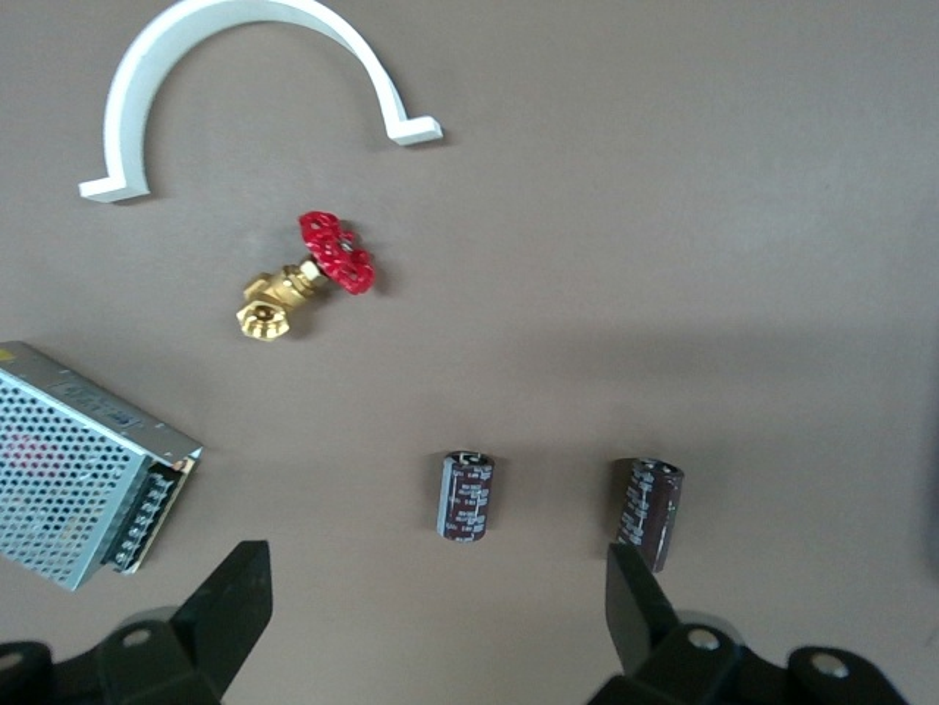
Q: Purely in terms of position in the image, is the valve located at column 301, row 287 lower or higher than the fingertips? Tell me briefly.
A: In the image, the valve located at column 301, row 287 appears higher than the fingertips.
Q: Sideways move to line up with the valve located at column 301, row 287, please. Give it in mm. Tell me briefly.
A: It comes to 84mm left.
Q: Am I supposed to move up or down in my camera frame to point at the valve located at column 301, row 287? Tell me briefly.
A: Move the hand up.
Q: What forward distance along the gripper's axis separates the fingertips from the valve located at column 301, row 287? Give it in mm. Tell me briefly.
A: 153mm along the approach axis.
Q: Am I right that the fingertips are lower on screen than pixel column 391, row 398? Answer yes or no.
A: Yes.
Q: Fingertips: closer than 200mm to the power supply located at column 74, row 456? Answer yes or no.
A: no
